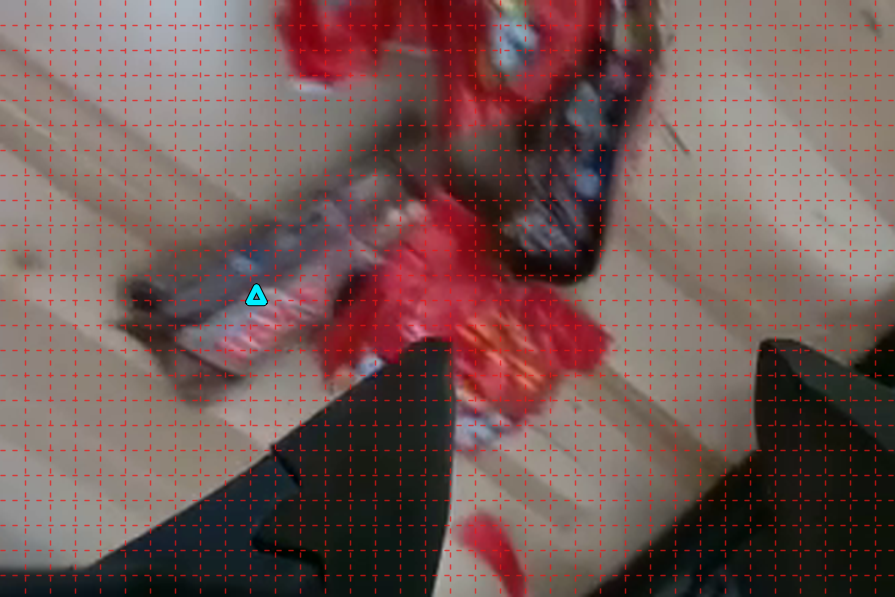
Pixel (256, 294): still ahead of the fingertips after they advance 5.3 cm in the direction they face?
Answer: Yes
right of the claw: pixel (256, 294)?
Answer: No
